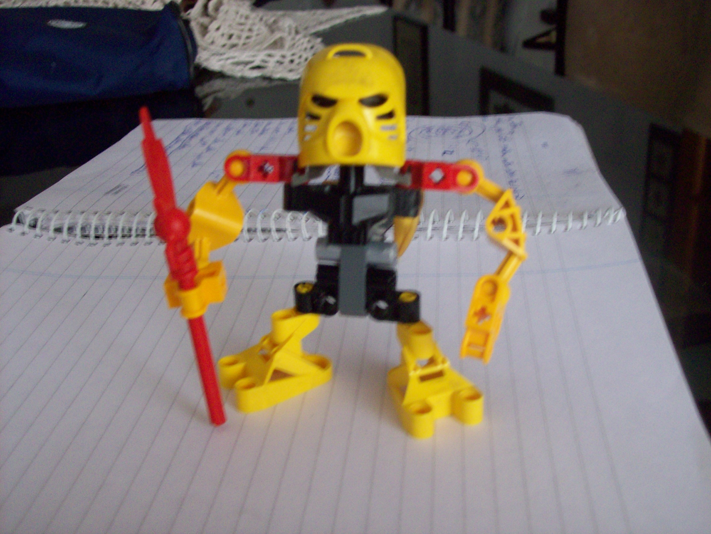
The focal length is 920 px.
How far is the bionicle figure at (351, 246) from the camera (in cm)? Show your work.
Opposite edges: (398, 61), (398, 413)
True span ≈ 10.0 cm
Span in pixels = 413 - 61 = 352 px
Distance from the camera = focal length × true span / span in pixels = 920 × 10.0 / 352 = 26.1 cm
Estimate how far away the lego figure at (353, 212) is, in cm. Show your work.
Opposite edges: (399, 63), (402, 421)
True span ≈ 10.1 cm
Span in pixels = √((402 - 399)² + (421 - 63)²) = 358 px
Distance from the camera = focal length × true span / span in pixels = 920 × 10.1 / 358 = 26.0 cm
